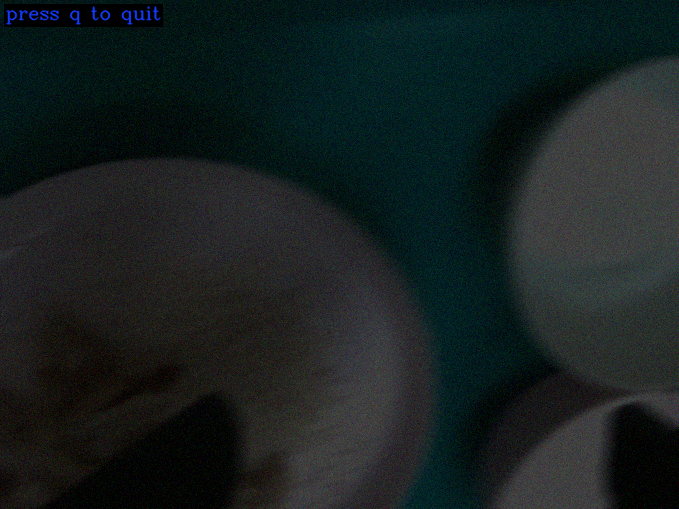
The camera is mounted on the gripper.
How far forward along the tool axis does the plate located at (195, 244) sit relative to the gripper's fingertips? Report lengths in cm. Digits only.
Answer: 11.8
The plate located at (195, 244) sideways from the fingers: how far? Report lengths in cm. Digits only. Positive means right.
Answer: -8.0
